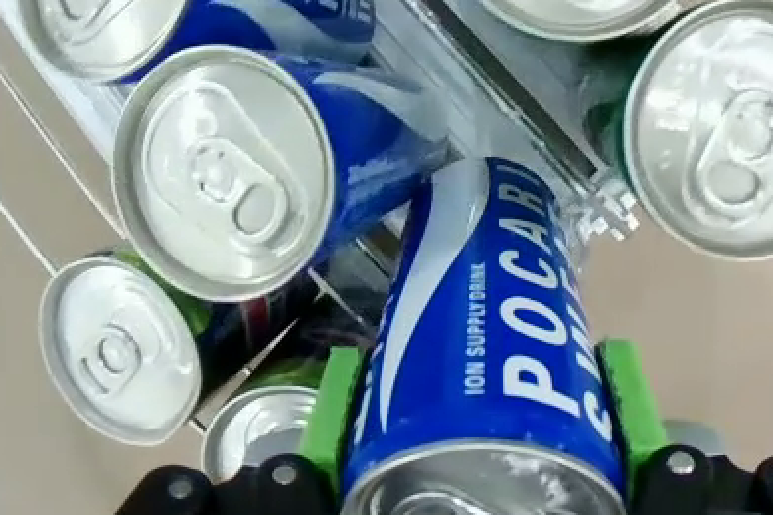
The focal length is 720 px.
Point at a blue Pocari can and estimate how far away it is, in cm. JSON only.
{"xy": [255, 160], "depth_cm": 13.4}
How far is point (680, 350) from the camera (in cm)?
28.8
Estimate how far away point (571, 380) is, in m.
0.12
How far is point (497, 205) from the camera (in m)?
0.18
